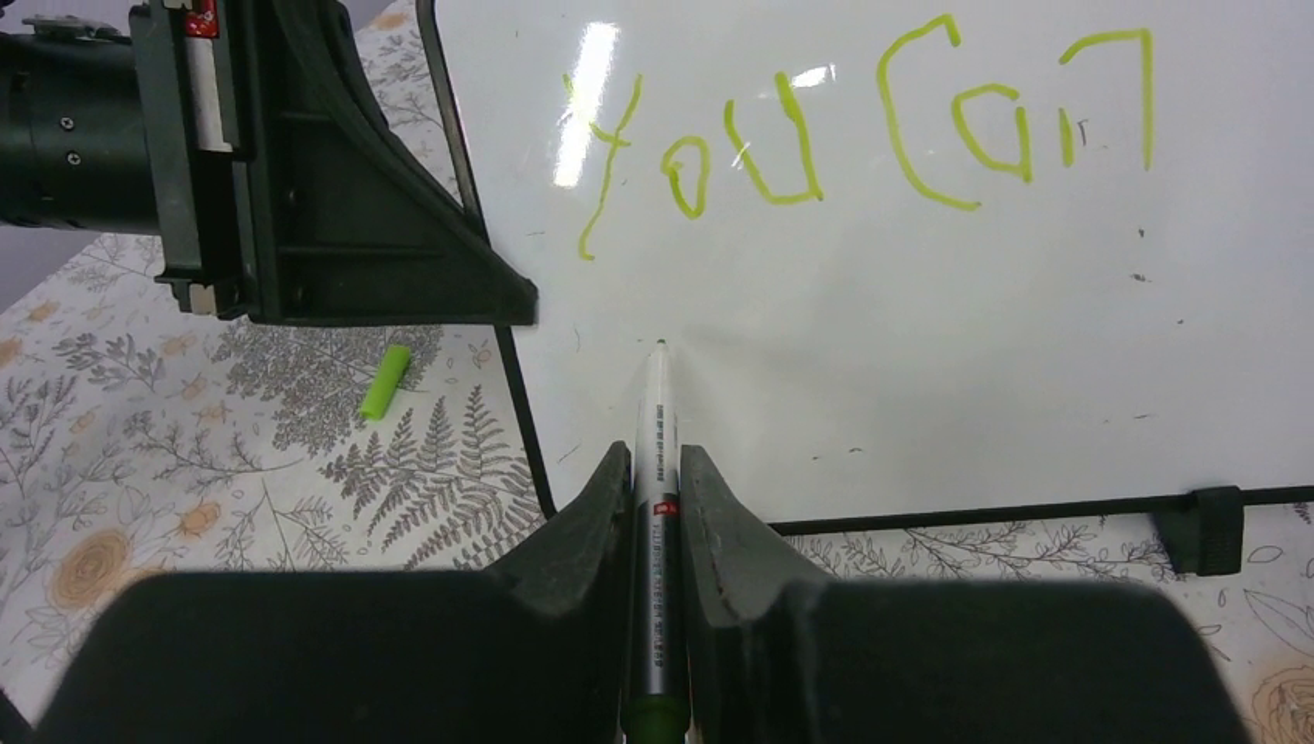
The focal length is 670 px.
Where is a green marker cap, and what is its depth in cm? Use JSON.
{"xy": [394, 363], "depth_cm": 35.5}
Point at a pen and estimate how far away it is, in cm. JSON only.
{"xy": [654, 709], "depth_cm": 9.0}
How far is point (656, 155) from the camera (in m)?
0.210
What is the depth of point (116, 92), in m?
0.186
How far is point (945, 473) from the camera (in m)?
0.234
